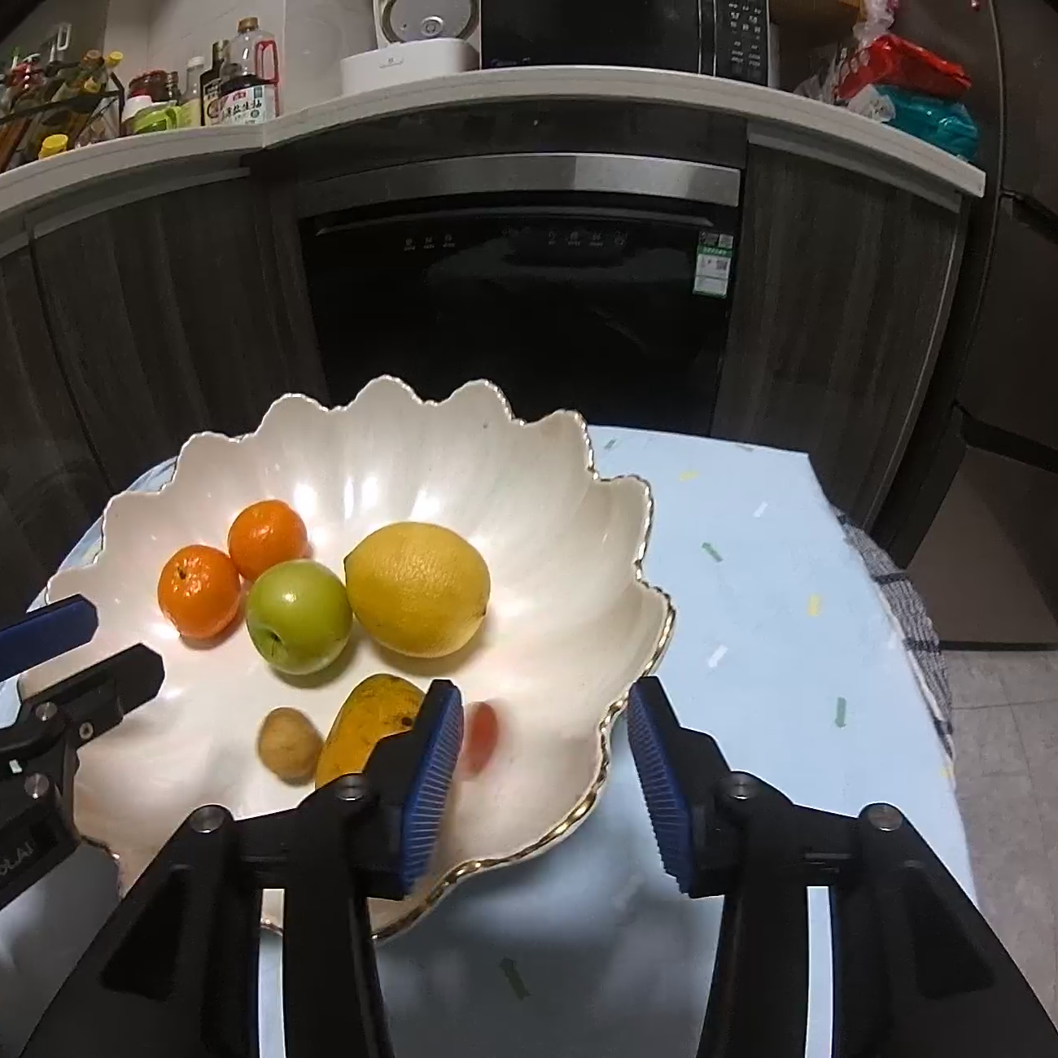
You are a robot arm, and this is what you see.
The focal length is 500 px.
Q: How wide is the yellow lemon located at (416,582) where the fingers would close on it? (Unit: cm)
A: 5.7
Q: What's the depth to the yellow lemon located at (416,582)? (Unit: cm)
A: 18.1
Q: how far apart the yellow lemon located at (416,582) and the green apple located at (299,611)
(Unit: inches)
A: 2.0
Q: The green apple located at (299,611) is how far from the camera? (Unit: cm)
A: 18.0
